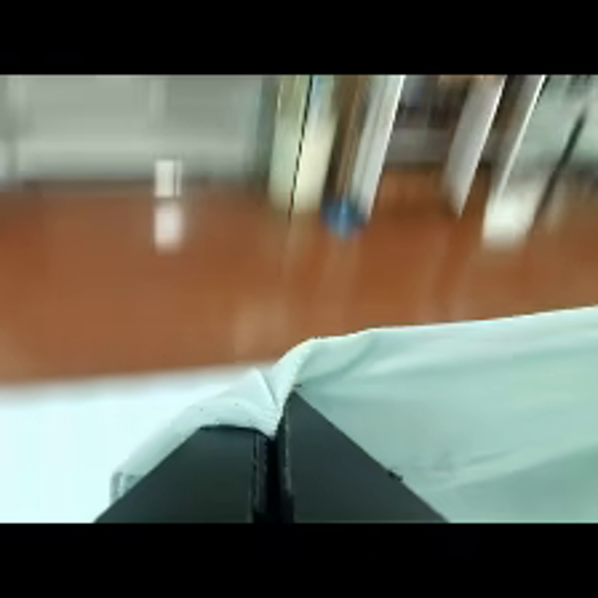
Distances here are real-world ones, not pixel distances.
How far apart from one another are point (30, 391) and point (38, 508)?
0.688ft

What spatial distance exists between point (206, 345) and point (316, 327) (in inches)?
8.13

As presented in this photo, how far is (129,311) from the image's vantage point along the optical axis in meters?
1.109

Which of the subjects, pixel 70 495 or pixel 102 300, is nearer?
pixel 70 495

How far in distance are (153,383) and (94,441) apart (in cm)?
13.8

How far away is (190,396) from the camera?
0.953 metres

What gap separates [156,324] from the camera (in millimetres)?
1088

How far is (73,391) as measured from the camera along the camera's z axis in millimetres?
928

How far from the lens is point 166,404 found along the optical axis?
0.929 metres

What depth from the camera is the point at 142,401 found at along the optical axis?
3.041 ft

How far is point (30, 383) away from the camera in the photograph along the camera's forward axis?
0.938m

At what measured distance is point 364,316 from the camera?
119.3cm

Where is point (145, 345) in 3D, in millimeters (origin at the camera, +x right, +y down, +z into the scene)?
(-215, 59, 1037)

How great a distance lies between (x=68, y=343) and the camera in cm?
102.1

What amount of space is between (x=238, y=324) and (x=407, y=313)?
0.333 meters

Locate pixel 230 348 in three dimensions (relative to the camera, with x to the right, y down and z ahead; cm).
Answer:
(-7.9, 6.5, 105.9)

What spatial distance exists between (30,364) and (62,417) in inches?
5.30

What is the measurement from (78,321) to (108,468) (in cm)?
32.5

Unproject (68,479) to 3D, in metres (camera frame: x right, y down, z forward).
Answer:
(-0.264, 0.214, 0.805)
